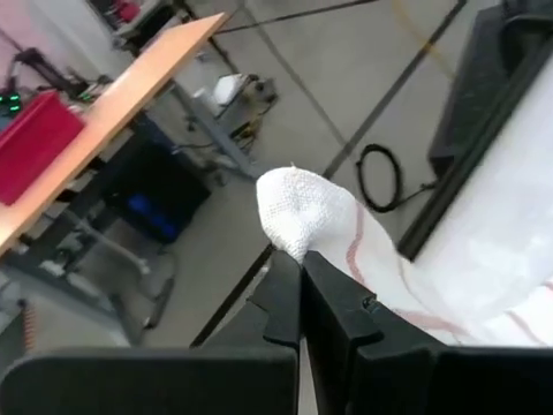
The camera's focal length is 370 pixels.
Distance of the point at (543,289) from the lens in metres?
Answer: 0.35 m.
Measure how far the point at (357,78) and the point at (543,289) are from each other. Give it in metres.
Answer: 2.45 m.
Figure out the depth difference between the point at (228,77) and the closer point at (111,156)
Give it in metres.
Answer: 0.73 m.
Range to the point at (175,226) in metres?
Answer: 2.74 m.
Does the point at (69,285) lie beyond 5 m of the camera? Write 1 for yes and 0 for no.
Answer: 0
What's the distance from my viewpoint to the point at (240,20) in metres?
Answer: 4.40 m.
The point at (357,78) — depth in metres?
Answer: 2.58 m.
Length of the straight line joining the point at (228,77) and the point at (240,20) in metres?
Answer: 1.52 m.
